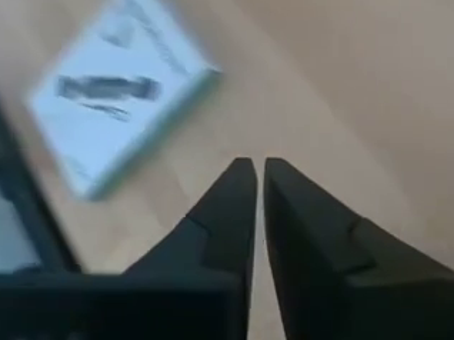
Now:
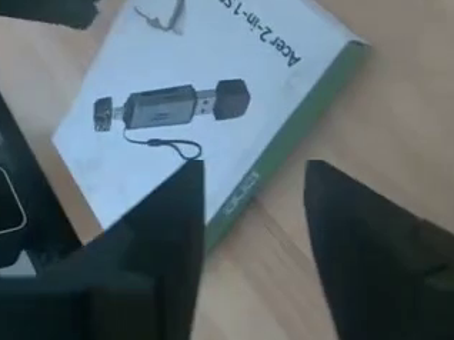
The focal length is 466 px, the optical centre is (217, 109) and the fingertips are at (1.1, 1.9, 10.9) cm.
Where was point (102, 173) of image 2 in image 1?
[60, 123]
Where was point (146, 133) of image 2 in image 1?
[94, 101]
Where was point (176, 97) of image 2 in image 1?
[119, 84]
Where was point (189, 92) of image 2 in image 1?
[126, 82]
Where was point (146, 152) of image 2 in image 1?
[91, 112]
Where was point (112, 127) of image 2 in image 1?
[70, 95]
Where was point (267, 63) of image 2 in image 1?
[170, 73]
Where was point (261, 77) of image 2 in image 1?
[167, 80]
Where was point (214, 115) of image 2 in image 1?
[140, 97]
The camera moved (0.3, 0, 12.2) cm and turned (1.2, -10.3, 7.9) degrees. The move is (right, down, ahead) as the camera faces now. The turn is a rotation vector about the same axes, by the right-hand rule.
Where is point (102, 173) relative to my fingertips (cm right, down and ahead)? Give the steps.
In image 1: (60, 123)
Lens distortion: small
With the camera's turn undone = (60, 123) rotated by (-1.2, 10.3, -7.9) degrees = (152, 147)
Parallax in x = 152 - 102 = 50 px
Pixels from centre = 152 - 217 = -65 px
Depth = (focal length * move right - pixels from centre * move ahead) / parallax = (466 * 0.3 - (-65) * 12.2) / 50 = (139.8 - (-793)) / 50 = 932.8 / 50 = 18.7 cm
Right of the camera = (x - centre x) * depth / focal length = (102 - 217) * 18.7 / 466 = -4.6 cm
Down from the camera = (y - centre y) * depth / focal length = (173 - 109) * 18.7 / 466 = 2.6 cm
From the fingertips = (right, down, depth) - fingertips = (-4.6, 2.6, 18.7) - (1.1, 1.9, 10.9) = (-5.7, 0.7, 7.8) cm
Between the fingers? no
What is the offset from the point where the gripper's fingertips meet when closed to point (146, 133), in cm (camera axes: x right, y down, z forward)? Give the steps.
In image 1: (94, 101)
Lens distortion: small
With the camera's turn undone = (94, 101) rotated by (-1.2, 10.3, -7.9) degrees = (181, 122)
Parallax in x = 181 - 146 = 35 px
Pixels from centre = 181 - 217 = -36 px
Depth = (focal length * move right - pixels from centre * move ahead) / parallax = (466 * 0.3 - (-36) * 12.2) / 35 = (139.8 - (-439.2)) / 35 = 579 / 35 = 16.5 cm
Right of the camera = (x - centre x) * depth / focal length = (146 - 217) * 16.5 / 466 = -2.5 cm
Down from the camera = (y - centre y) * depth / focal length = (133 - 109) * 16.5 / 466 = 0.8 cm
From the fingertips = (right, down, depth) - fingertips = (-2.5, 0.8, 16.5) - (1.1, 1.9, 10.9) = (-3.6, -1.1, 5.6) cm
Between the fingers? no
